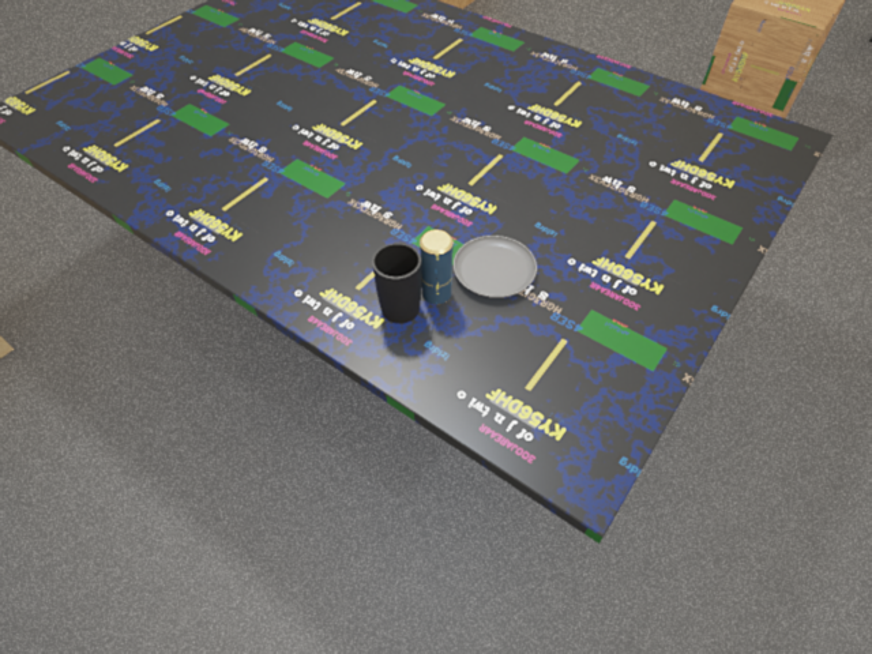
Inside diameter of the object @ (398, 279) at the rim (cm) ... 7.1 cm
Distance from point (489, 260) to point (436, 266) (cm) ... 17.2 cm
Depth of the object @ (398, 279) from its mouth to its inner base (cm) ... 11.5 cm
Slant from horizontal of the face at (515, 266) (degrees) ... 0°
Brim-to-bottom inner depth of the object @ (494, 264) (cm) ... 1.3 cm
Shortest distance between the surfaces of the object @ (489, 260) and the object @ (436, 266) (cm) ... 1.7 cm
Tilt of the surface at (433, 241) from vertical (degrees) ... 89°
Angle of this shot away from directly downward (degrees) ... 37°
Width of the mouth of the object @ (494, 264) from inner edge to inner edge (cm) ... 14.5 cm
